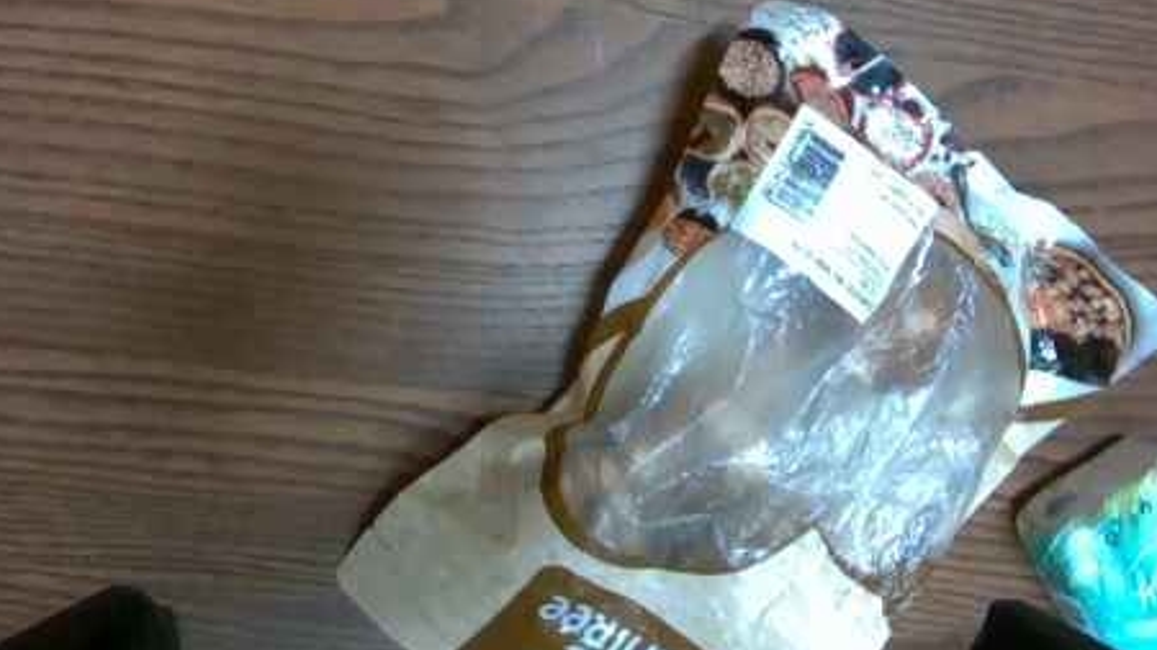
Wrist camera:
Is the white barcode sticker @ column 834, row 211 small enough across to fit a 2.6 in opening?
Yes.
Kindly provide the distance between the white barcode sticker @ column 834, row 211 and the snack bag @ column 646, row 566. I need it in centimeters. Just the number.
10.7
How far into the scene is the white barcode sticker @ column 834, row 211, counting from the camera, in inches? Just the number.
8.7
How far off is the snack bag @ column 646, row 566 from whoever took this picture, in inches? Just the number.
8.8
